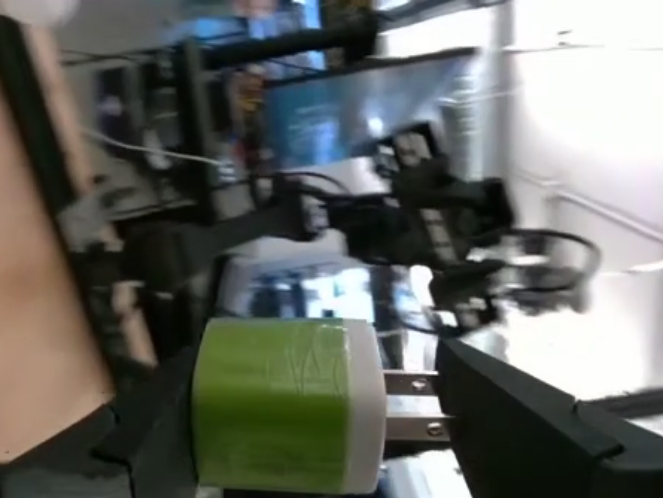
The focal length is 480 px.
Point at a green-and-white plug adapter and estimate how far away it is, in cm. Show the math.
Location: (286, 403)
Endpoints: (319, 319), (319, 492)
Apparent size = 492 − 319 = 173 px
Physical size ≈ 3.2 cm
Depth = focal length × physical size ÷ apparent size = 480 × 3.2 ÷ 173 = 8.9 cm
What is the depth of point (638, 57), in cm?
265.3
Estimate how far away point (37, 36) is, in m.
0.589
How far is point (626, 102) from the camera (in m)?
2.803
